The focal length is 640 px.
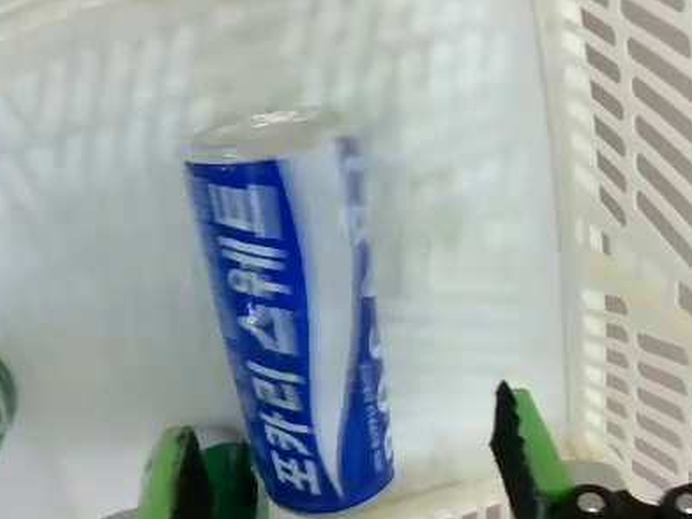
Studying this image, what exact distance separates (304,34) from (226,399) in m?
0.14

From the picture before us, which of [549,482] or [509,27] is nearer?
[549,482]

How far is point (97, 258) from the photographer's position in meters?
0.22

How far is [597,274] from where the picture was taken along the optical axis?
229 mm

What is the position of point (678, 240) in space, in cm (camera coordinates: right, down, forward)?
(9.7, -0.5, 16.9)

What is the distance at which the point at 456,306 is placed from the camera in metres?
0.25

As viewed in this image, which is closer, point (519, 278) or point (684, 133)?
point (684, 133)

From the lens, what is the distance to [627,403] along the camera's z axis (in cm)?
22.7

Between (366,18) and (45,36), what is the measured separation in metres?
0.11

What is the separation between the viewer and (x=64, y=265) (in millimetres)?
222

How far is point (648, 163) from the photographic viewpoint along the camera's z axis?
17.6 cm

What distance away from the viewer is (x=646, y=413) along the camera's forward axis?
0.21m

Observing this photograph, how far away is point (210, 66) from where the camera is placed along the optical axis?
0.672ft

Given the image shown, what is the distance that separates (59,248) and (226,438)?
10.4cm

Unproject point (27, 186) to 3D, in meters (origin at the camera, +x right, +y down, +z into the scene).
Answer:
(-0.114, -0.026, 0.209)

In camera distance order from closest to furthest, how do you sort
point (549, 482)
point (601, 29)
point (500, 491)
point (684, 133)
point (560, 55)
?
point (549, 482) → point (684, 133) → point (601, 29) → point (560, 55) → point (500, 491)

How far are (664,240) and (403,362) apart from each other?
0.386 ft
